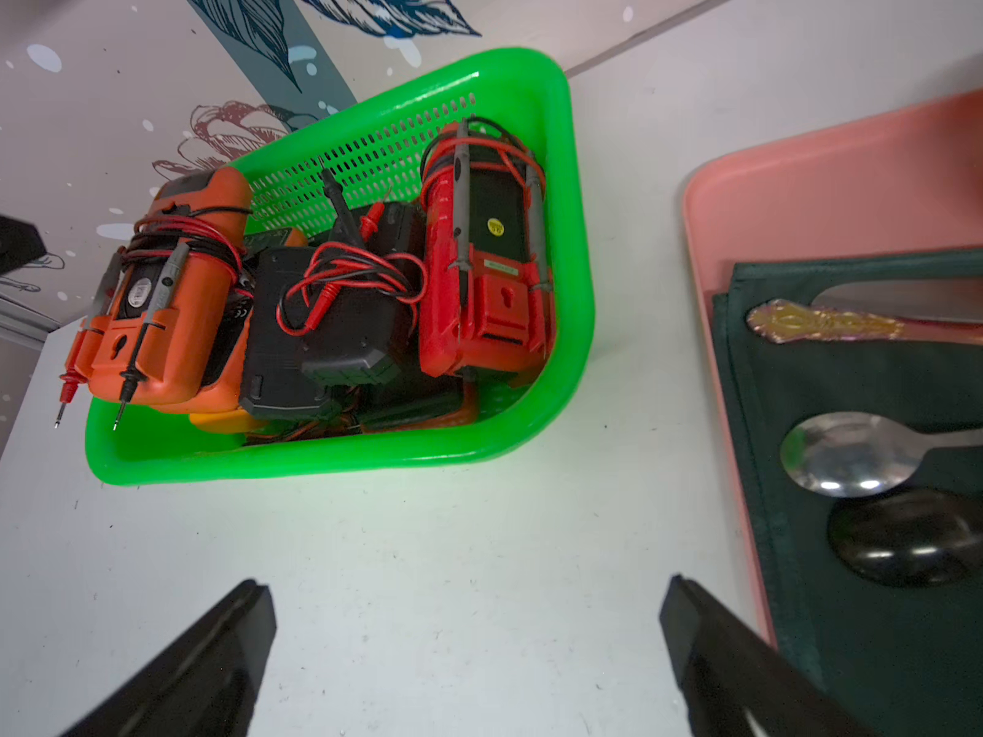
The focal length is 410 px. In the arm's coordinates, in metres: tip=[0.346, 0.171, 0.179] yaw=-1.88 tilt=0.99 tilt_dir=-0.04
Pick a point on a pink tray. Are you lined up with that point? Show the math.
Pink tray: pixel (889, 182)
Where the gripper would land, going straight down: (576, 595)
Offset right in the picture: about 0.209 m
Offset up in the picture: about 0.204 m
Picture right, in the arm's axes = (cos(yaw), sin(yaw)) = (cos(-1.88), sin(-1.88)) = (-0.304, -0.953)
Picture up, in the arm's axes = (-sin(yaw), cos(yaw)) = (0.953, -0.304)
Move = offset right * picture right + offset up * picture up = 0.209 * (-0.304, -0.953) + 0.204 * (0.953, -0.304) = (0.131, -0.261) m
Target = tip + move = (0.346, 0.171) + (0.131, -0.261) = (0.477, -0.090) m
Length of the move = sqrt(0.131^2 + (-0.261)^2) = 0.292 m
Lined up (within 0.02 m)? 0.292 >= 0.02, so no
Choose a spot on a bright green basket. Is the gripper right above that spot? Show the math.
Bright green basket: pixel (508, 85)
Where the gripper would land, going straight down: (576, 595)
Offset right in the picture: about 0.003 m
Offset up in the picture: about 0.291 m
Picture right, in the arm's axes = (cos(yaw), sin(yaw)) = (cos(-1.88), sin(-1.88)) = (-0.304, -0.953)
Picture up, in the arm's axes = (-sin(yaw), cos(yaw)) = (0.953, -0.304)
Move = offset right * picture right + offset up * picture up = 0.003 * (-0.304, -0.953) + 0.291 * (0.953, -0.304) = (0.276, -0.091) m
Target = tip + move = (0.346, 0.171) + (0.276, -0.091) = (0.622, 0.080) m
Length of the move = sqrt(0.276^2 + (-0.091)^2) = 0.291 m
Lined up (within 0.02 m)? 0.291 >= 0.02, so no
